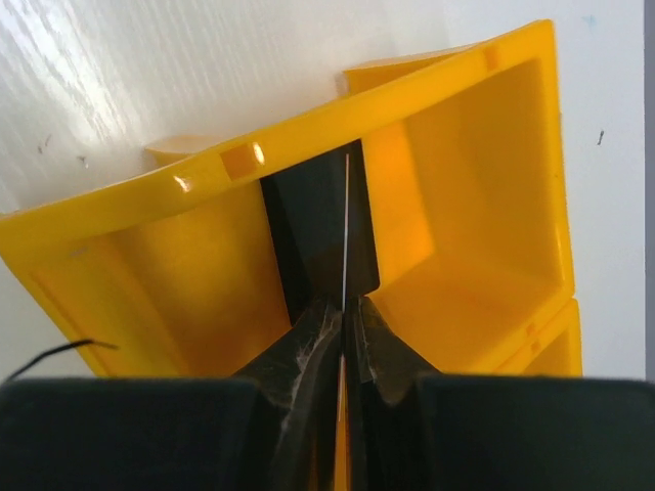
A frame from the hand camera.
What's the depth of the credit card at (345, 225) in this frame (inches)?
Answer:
7.7 inches.
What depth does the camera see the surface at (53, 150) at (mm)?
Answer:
147 millimetres.
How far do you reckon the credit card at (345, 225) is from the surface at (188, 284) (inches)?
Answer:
2.8 inches.
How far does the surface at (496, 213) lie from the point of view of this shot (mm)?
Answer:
197 millimetres.
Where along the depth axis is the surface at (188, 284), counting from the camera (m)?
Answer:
0.178 metres.
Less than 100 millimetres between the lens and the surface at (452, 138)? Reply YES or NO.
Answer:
NO.
